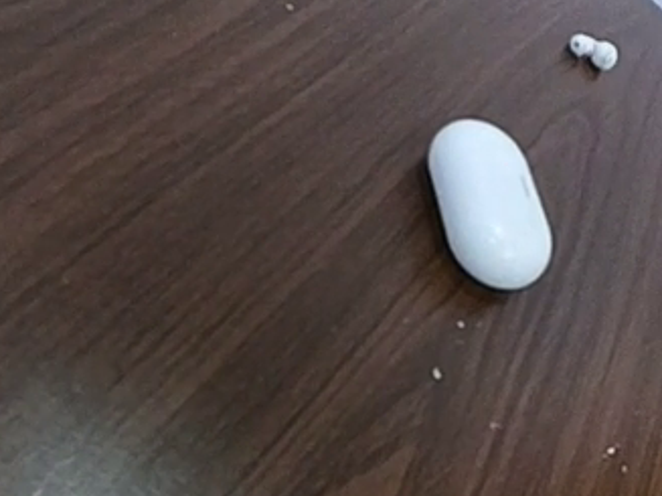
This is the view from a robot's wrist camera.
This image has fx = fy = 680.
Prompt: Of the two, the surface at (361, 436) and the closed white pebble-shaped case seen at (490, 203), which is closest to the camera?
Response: Checking the surface at (361, 436) against the closed white pebble-shaped case seen at (490, 203), the one with less depth is the surface at (361, 436).

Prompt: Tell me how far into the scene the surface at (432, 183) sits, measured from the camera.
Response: The surface at (432, 183) has a depth from the camera of 25.1cm.

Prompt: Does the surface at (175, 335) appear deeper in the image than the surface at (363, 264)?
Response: No.

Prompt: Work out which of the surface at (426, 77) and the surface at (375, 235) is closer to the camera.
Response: Between the surface at (426, 77) and the surface at (375, 235), the one that comes first in depth is the surface at (375, 235).

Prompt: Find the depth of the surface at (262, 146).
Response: The estimated depth of the surface at (262, 146) from the camera is 22.5cm.

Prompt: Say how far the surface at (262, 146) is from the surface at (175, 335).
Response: Measured in 3D, the distance from the surface at (262, 146) to the surface at (175, 335) is 7.7cm.

